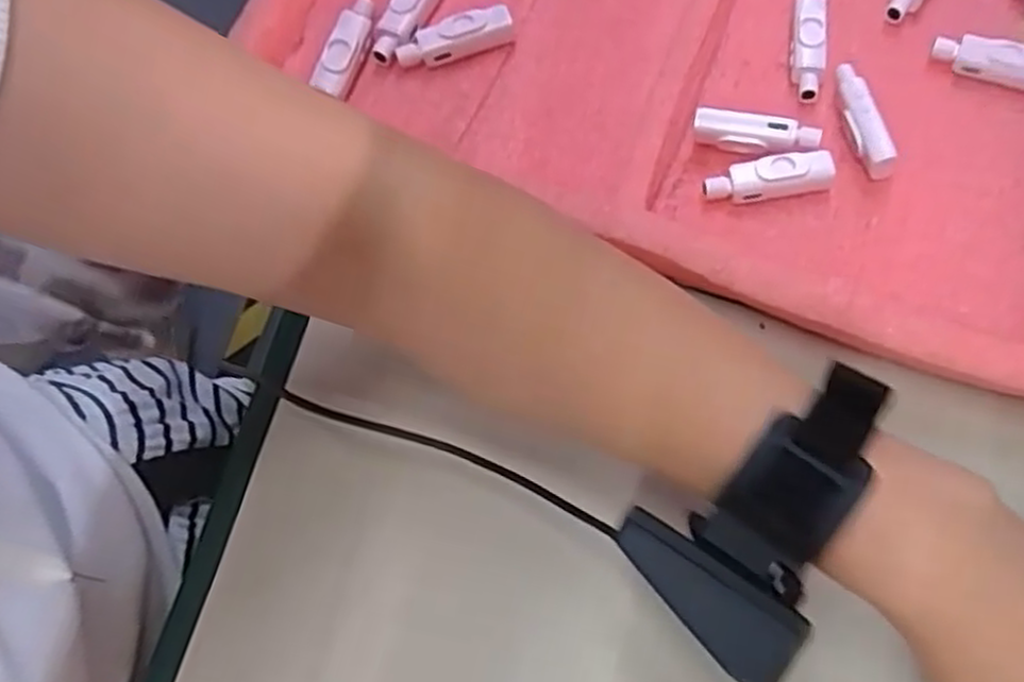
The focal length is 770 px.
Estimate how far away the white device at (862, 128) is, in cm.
34.8
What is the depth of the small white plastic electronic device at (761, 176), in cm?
34.0
